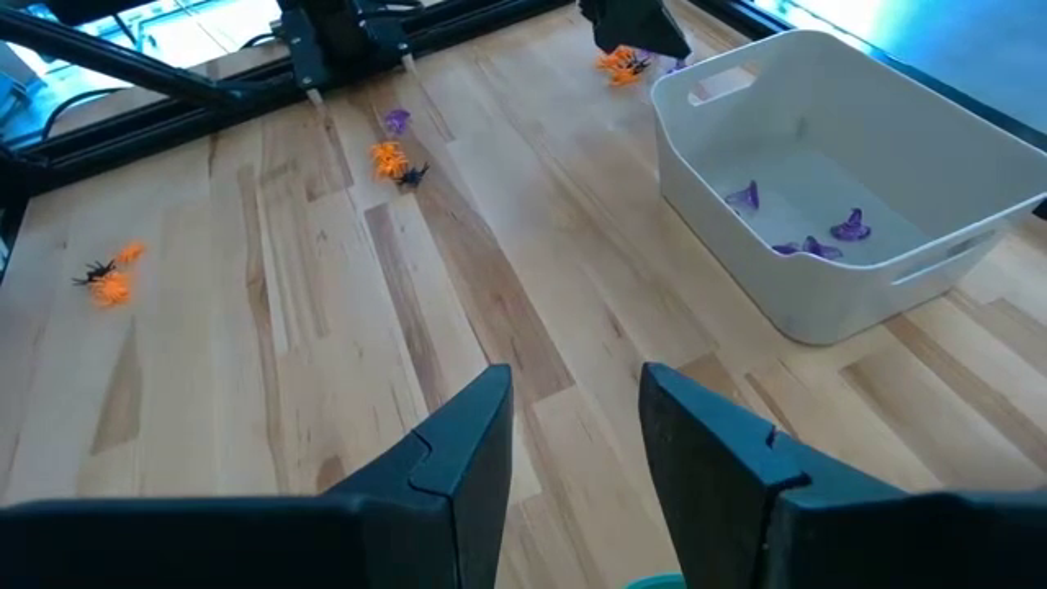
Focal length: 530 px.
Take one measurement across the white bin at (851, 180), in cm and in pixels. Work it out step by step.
Physical size ≈ 20.2 cm
Edge pixels: (744, 45), (952, 285)
Size in pixels = sqrt((952 - 744)^2 + (285 - 45)^2) = 318 px
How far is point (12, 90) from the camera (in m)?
2.550
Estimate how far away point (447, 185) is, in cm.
45.2
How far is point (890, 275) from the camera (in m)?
0.259
